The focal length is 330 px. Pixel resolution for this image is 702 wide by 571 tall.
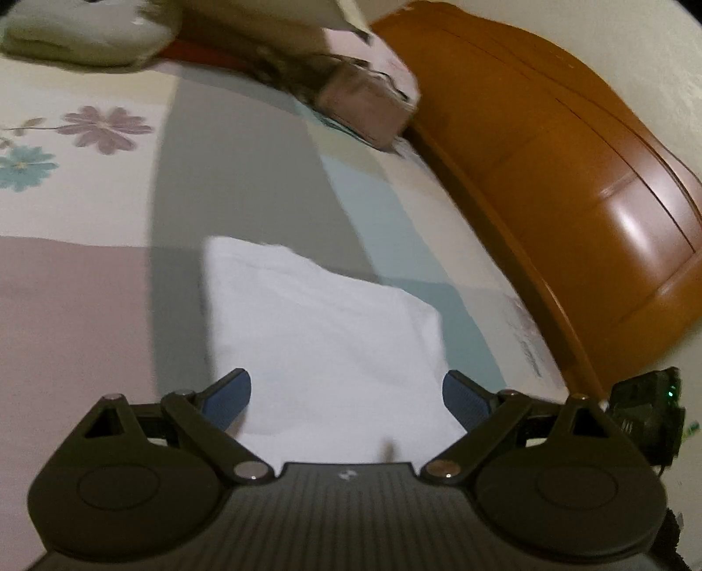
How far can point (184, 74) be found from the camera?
1.272 ft

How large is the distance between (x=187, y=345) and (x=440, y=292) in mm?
344

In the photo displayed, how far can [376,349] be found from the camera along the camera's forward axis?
0.24m

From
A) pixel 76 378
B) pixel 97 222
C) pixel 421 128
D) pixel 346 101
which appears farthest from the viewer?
pixel 421 128

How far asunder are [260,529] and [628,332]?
2.576 feet

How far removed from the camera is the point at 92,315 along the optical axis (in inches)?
6.02

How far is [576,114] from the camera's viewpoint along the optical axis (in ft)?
2.13

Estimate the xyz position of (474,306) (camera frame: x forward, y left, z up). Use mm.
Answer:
(492, -200, -16)

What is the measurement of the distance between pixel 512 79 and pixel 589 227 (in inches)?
22.23

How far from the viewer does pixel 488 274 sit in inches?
25.40

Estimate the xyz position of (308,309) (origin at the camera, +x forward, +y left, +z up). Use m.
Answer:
(0.227, 0.027, -0.009)

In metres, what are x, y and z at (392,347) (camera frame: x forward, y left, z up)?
(0.255, -0.035, -0.040)

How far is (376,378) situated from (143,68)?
0.53m

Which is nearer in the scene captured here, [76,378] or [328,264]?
[76,378]

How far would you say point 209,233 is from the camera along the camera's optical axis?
0.25 m

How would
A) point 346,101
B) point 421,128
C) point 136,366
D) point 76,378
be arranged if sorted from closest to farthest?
point 76,378 → point 136,366 → point 346,101 → point 421,128

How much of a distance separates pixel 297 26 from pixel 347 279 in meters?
0.63

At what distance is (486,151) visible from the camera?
0.81 meters

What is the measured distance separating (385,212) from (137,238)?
0.37m

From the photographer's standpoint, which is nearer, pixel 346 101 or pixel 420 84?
pixel 346 101

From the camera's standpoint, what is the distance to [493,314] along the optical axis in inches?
20.76

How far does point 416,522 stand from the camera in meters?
0.05

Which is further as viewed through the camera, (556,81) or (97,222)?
(556,81)
